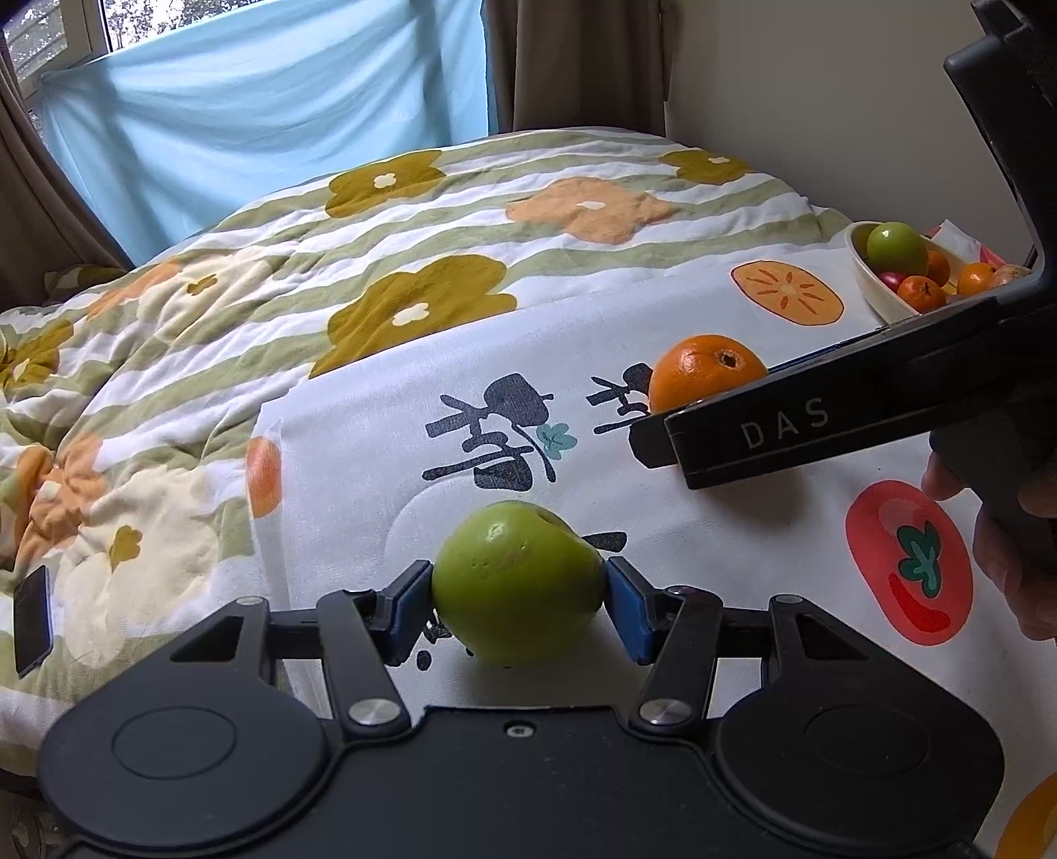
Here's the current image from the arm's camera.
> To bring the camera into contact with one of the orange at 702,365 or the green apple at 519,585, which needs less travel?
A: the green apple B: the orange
A
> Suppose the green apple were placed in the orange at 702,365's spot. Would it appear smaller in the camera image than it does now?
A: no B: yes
B
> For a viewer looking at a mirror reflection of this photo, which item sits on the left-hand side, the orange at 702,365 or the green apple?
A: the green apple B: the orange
B
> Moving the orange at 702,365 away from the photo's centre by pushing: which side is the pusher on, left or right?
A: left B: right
A
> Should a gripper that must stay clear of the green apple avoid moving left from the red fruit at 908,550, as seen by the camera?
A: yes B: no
A
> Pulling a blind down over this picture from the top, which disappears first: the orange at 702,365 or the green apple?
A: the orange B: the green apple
A
